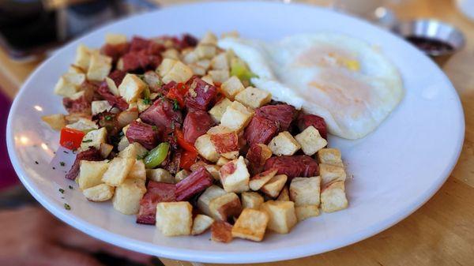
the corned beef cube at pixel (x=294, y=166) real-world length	1 inch.
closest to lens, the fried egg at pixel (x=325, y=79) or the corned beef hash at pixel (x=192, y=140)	The corned beef hash.
